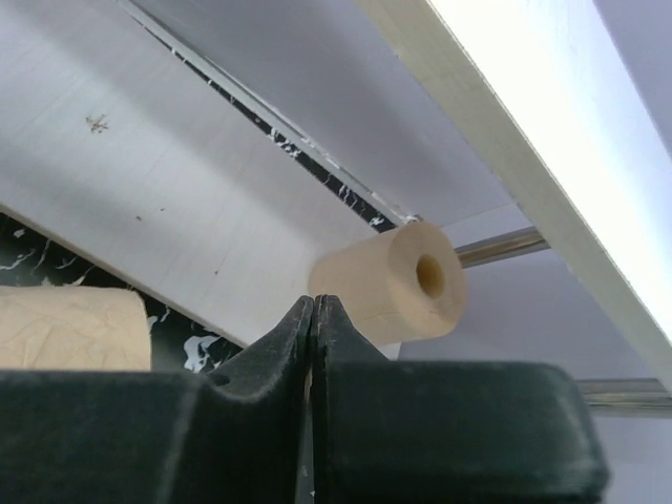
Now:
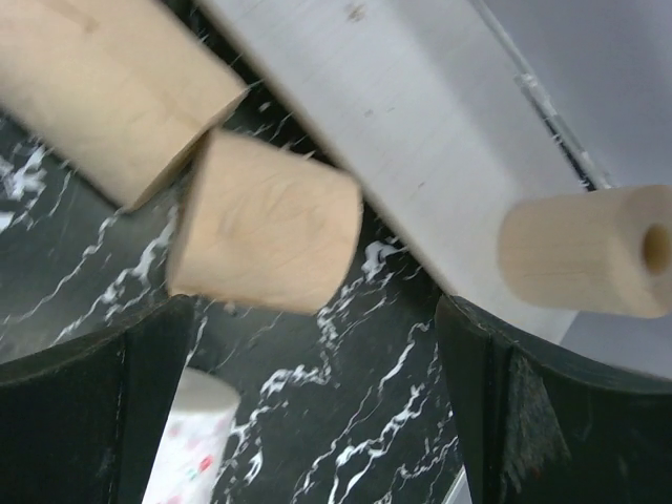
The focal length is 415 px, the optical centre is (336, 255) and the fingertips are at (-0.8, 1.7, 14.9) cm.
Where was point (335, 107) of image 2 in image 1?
[96, 223]
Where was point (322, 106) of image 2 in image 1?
[80, 226]
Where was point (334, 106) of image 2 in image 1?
[95, 222]
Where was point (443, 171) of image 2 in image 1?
[236, 252]
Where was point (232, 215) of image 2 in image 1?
out of view
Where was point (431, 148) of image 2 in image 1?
[217, 234]
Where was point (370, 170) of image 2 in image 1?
[155, 275]
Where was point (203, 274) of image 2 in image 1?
out of view
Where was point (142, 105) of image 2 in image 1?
out of view
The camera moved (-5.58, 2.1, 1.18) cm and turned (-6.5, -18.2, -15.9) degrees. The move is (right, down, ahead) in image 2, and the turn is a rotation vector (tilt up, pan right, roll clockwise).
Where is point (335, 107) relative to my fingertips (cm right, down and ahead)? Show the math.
Match in image 1: (96, 223)
Lens distortion: small
Corrected for the turn = (96, 223) rotated by (6.5, 18.2, 15.9) degrees = (266, 140)
Shift in x = 266 - 335 = -69 px
Pixels from centre = 266 - 336 = -70 px
Depth = (focal length × move right - pixels from centre × move ahead) / shift = (415 × (-5.58) - (-70) × 1.18) / (-69) = (-2315.7 - (-82.6)) / (-69) = -2233.1 / (-69) = 32.4 cm
Right of the camera = (x - centre x) × depth / focal length = (335 - 336) × 32.4 / 415 = -0.1 cm
Down from the camera = (y - centre y) × depth / focal length = (107 - 255) × 32.4 / 415 = -11.6 cm
Offset = (right, down, depth) - fingertips = (-0.1, -11.6, 32.4) - (-0.8, 1.7, 14.9) = (0.7, -13.3, 17.5) cm
Is that point where the fingertips would close? no
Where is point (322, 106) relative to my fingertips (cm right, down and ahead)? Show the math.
Match in image 1: (80, 226)
Lens distortion: small
Corrected for the turn = (80, 226) rotated by (6.5, 18.2, 15.9) degrees = (253, 139)
Shift in x = 253 - 322 = -69 px
Pixels from centre = 253 - 336 = -83 px
Depth = (focal length × move right - pixels from centre × move ahead) / shift = (415 × (-5.58) - (-83) × 1.18) / (-69) = (-2315.7 - (-97.94)) / (-69) = -2217.76 / (-69) = 32.1 cm
Right of the camera = (x - centre x) × depth / focal length = (322 - 336) × 32.1 / 415 = -1.1 cm
Down from the camera = (y - centre y) × depth / focal length = (106 - 255) × 32.1 / 415 = -11.5 cm
Offset = (right, down, depth) - fingertips = (-1.1, -11.5, 32.1) - (-0.8, 1.7, 14.9) = (-0.3, -13.2, 17.2) cm
Is that point where the fingertips would close? no
